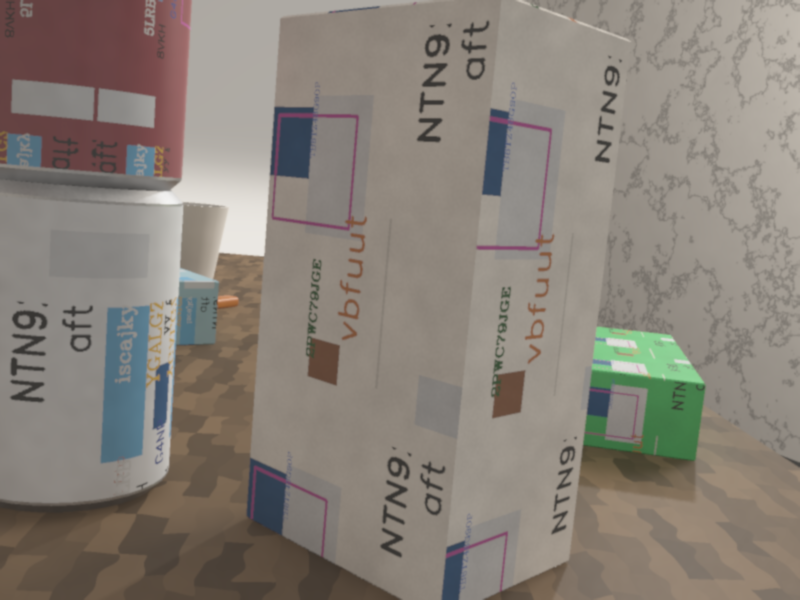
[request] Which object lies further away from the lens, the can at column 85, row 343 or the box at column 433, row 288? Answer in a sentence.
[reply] Of the can at column 85, row 343 and the box at column 433, row 288, the more distant from the viewpoint is the can.
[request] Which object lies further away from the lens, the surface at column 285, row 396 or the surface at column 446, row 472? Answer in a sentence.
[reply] Of the surface at column 285, row 396 and the surface at column 446, row 472, the more distant from the viewpoint is the surface at column 285, row 396.
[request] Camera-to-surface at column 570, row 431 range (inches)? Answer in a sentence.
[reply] The image puts the surface at column 570, row 431 at a depth of 11.0 in.
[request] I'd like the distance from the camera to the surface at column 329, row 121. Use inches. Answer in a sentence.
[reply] By my estimate, the surface at column 329, row 121 is 10.5 in from the camera.
